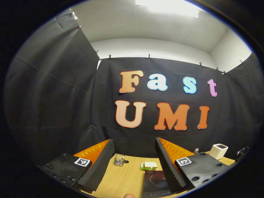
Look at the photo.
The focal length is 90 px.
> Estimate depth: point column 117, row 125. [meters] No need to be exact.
It's roughly 0.8 m from the lens.
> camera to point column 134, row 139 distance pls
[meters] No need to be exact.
It's roughly 0.8 m from the lens.
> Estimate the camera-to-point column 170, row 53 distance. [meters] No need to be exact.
Roughly 2.0 m.
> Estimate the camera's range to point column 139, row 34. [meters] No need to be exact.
Estimated at 2.2 m.
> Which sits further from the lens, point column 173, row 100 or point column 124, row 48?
Point column 124, row 48, by depth.
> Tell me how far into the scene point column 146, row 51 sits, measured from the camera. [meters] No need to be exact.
2.1 m or so.
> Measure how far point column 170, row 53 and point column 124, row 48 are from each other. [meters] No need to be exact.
They're about 1.4 m apart.
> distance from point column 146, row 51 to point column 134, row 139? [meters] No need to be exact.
About 2.4 m apart.
